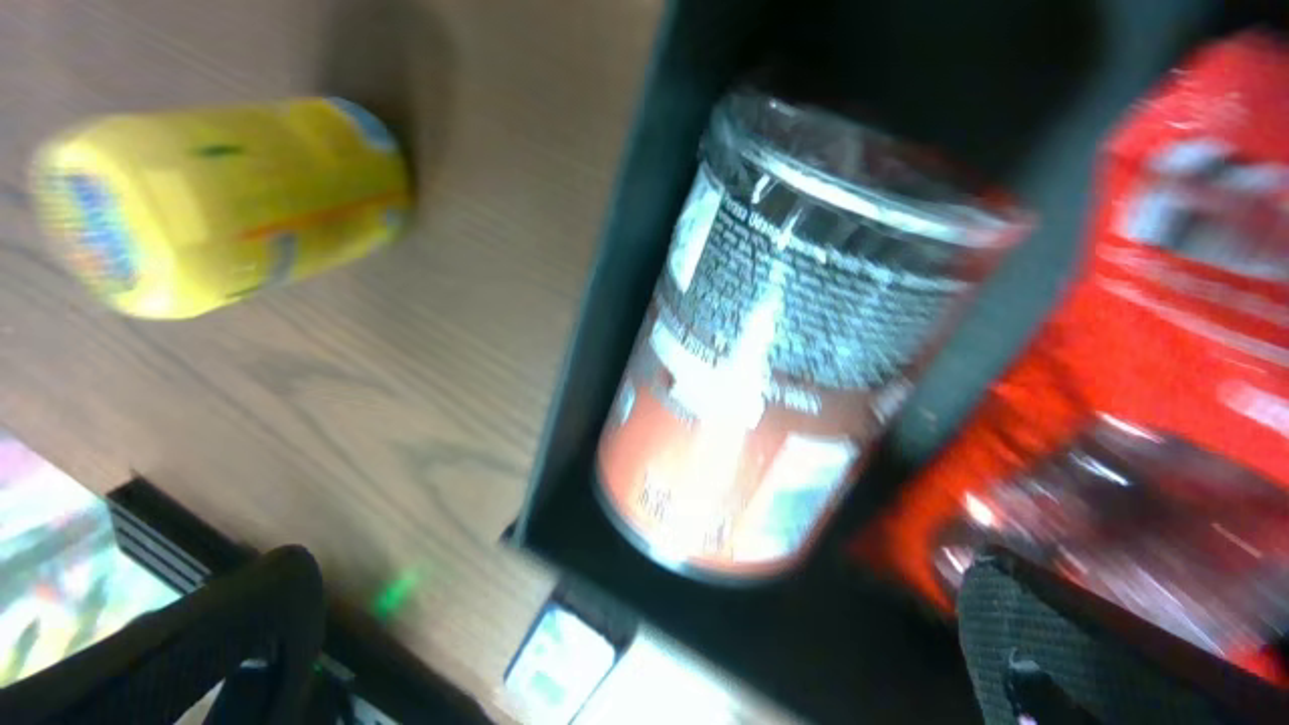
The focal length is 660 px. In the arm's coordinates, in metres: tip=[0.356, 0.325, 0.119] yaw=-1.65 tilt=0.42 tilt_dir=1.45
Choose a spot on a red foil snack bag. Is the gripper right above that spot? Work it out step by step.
Red foil snack bag: at (1157, 355)
Spot straight below the gripper: (740, 432)
Gap right in the picture ≈ 0.074 m
Gap up in the picture ≈ 0.021 m
Picture right, in the arm's axes = (cos(yaw), sin(yaw)) = (cos(-1.65), sin(-1.65)) = (-0.079, -0.997)
Picture up, in the arm's axes = (-sin(yaw), cos(yaw)) = (0.997, -0.079)
Move = gap right * picture right + gap up * picture up = 0.074 * (-0.079, -0.997) + 0.021 * (0.997, -0.079) = (0.015, -0.075) m
New position = tip + move = (0.356, 0.325) + (0.015, -0.075) = (0.371, 0.250) m
Distance to move = sqrt(0.015^2 + (-0.075)^2) = 0.076 m
Lined up (within 0.02 m)? 0.076 >= 0.02, so no
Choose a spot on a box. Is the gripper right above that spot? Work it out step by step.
Box: at (995, 79)
Spot straight below the gripper: (740, 432)
Gap right in the picture ≈ 0.038 m
Gap up in the picture ≈ 0.070 m
Picture right, in the arm's axes = (cos(yaw), sin(yaw)) = (cos(-1.65), sin(-1.65)) = (-0.079, -0.997)
Picture up, in the arm's axes = (-sin(yaw), cos(yaw)) = (0.997, -0.079)
Move = gap right * picture right + gap up * picture up = 0.038 * (-0.079, -0.997) + 0.070 * (0.997, -0.079) = (0.067, -0.043) m
New position = tip + move = (0.356, 0.325) + (0.067, -0.043) = (0.423, 0.282) m
Distance to move = sqrt(0.067^2 + (-0.043)^2) = 0.080 m
Lined up (within 0.02 m)? 0.080 >= 0.02, so no
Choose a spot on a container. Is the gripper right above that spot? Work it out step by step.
Container: at (208, 202)
Spot straight below the gripper: (740, 432)
Gap right in the picture ≈ -0.147 m
Gap up in the picture ≈ 0.039 m
Picture right, in the arm's axes = (cos(yaw), sin(yaw)) = (cos(-1.65), sin(-1.65)) = (-0.079, -0.997)
Picture up, in the arm's axes = (-sin(yaw), cos(yaw)) = (0.997, -0.079)
Move = gap right * picture right + gap up * picture up = -0.147 * (-0.079, -0.997) + 0.039 * (0.997, -0.079) = (0.050, 0.143) m
New position = tip + move = (0.356, 0.325) + (0.050, 0.143) = (0.406, 0.468) m
Distance to move = sqrt(0.050^2 + 0.143^2) = 0.151 m
Lined up (within 0.02 m)? 0.151 >= 0.02, so no
